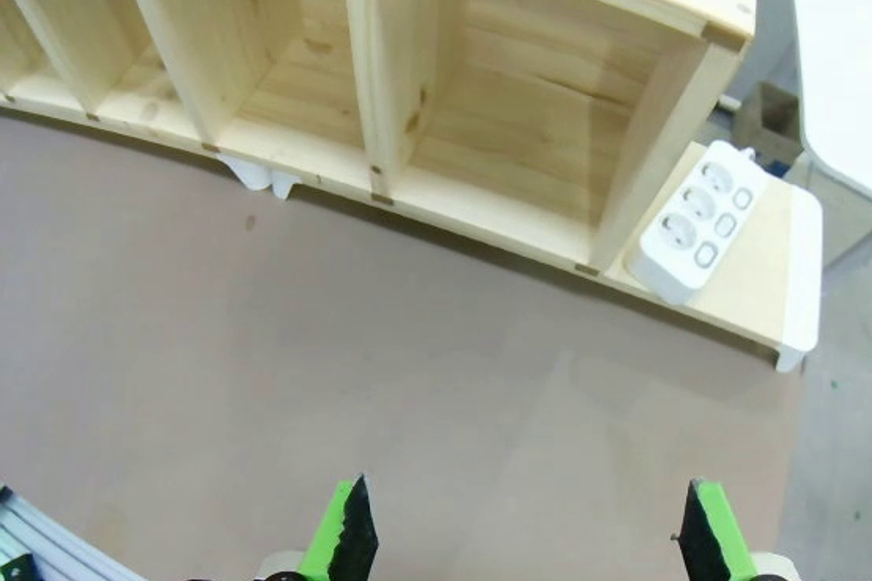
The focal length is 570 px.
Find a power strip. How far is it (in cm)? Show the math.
Pixel: (701, 229)
Opposite edges: (668, 200), (730, 247)
Apparent span = √((730 − 668)² + (247 − 200)²) = 78 px
Real span ≈ 7.1 cm
Distance = focal length × real span ÷ apparent span = 570 × 7.1 ÷ 78 = 51.9 cm
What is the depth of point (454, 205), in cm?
48.2
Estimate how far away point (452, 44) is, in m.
0.474
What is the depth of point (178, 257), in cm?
51.1
